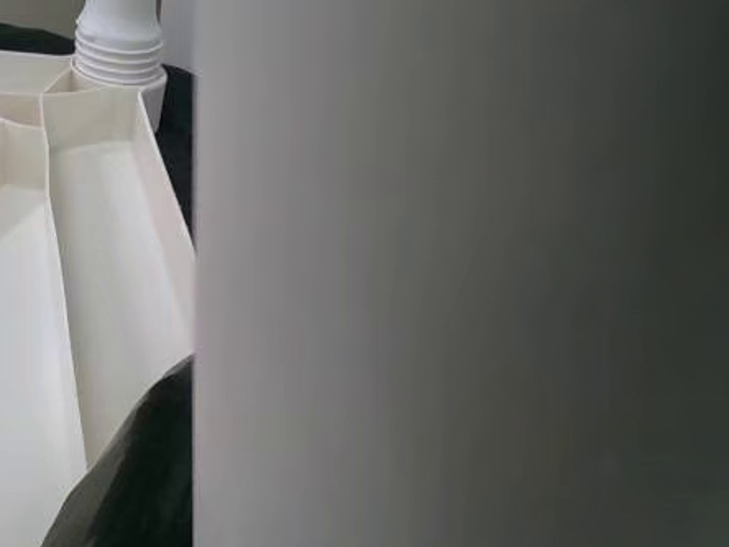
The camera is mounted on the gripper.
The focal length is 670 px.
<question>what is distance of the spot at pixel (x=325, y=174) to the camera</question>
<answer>44 millimeters</answer>
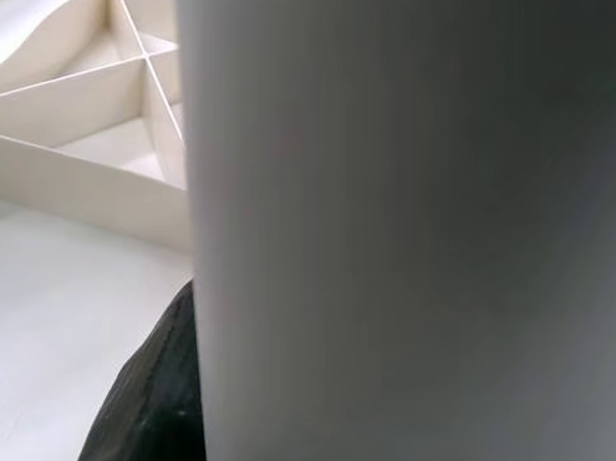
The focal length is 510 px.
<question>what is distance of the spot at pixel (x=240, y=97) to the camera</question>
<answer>85 millimeters</answer>
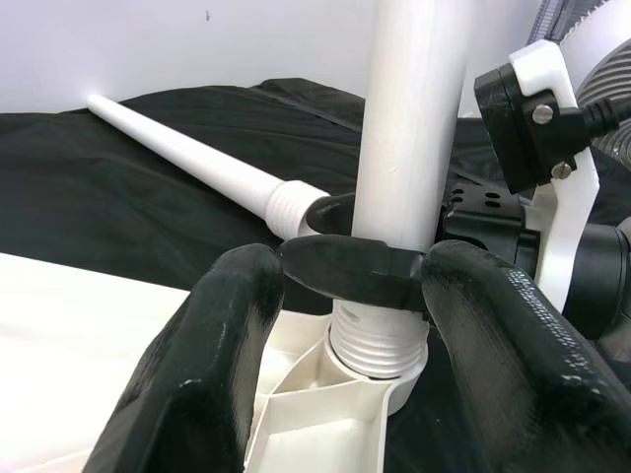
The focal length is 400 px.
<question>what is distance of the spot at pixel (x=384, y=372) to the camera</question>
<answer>189 millimeters</answer>
